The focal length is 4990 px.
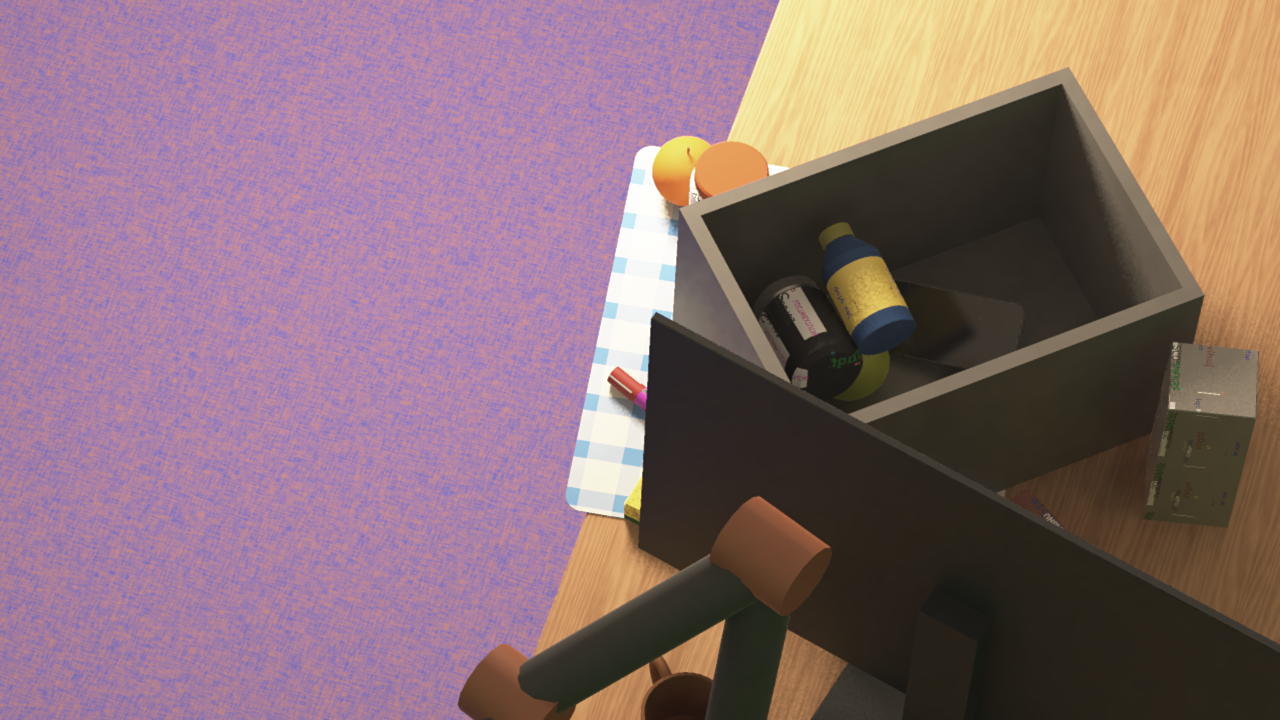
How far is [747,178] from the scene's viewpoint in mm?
4470

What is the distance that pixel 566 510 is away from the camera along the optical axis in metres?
5.373

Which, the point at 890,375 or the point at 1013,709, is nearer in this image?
the point at 1013,709

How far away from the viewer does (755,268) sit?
4457 mm

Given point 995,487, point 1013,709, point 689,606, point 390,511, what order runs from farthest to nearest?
point 390,511 → point 995,487 → point 1013,709 → point 689,606

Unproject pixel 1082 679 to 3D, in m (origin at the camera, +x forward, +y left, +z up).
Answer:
(4.069, -0.361, -0.260)

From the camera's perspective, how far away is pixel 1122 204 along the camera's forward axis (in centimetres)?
438.2

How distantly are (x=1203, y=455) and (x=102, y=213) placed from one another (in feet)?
5.401

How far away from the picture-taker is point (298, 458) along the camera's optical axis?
5.397 meters

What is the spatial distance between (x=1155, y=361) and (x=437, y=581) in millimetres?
1183

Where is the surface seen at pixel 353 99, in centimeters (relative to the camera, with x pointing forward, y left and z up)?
(564.2, 32.4, 29.4)

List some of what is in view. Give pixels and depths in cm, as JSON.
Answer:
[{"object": "bottle", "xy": [864, 291], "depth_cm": 437.2}, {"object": "mug", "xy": [675, 694], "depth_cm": 429.3}]

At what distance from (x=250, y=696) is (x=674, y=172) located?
970mm

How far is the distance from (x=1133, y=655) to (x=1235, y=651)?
0.387ft

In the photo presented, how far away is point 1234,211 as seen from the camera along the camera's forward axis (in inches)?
181.89

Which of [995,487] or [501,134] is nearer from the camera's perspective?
[995,487]

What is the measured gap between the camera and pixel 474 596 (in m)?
5.315

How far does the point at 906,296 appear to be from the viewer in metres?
4.511
